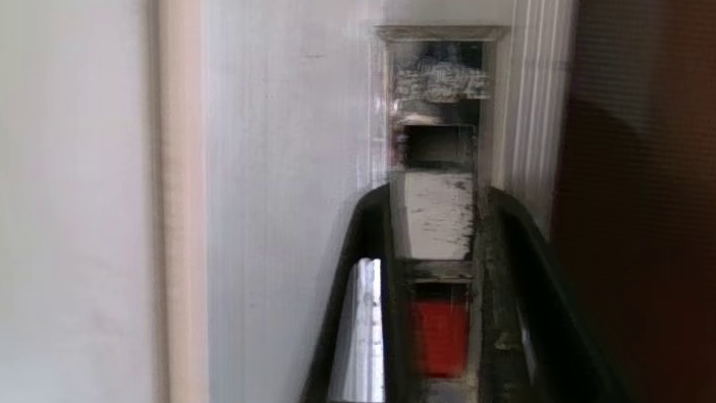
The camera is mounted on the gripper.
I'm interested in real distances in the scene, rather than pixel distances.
The spot at (78, 42) lies at a distance from the spot at (126, 401) of about 0.205 m.
The spot at (144, 1) lies at a distance from the spot at (0, 160) of about 0.124 m.
The spot at (132, 257) lies at a distance from the spot at (39, 57) of about 0.115 m.
